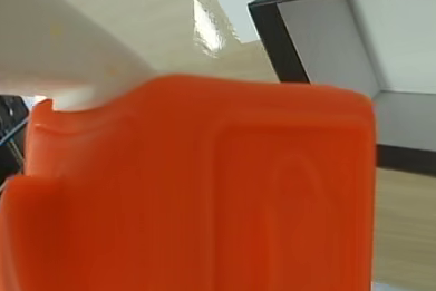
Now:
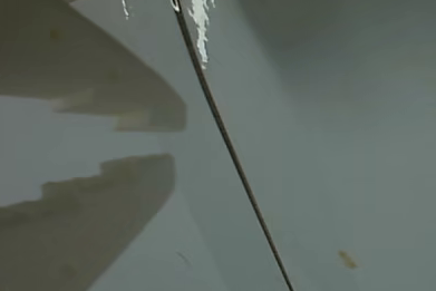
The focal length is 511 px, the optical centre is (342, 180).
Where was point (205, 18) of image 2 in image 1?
out of view
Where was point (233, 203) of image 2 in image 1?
out of view
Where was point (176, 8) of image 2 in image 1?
out of view
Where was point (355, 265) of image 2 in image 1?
out of view
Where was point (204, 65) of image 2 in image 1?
out of view
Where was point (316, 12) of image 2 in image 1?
out of view
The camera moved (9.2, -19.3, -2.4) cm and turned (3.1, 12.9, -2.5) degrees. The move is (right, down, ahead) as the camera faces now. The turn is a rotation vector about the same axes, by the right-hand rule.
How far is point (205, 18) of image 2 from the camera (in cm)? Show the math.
Same point in image 1: out of view, so can't triangulate
Depth by eye ~ 8.5 cm
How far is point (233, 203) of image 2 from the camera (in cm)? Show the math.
Same point in image 1: out of view, so can't triangulate
Depth by eye ~ 11.4 cm
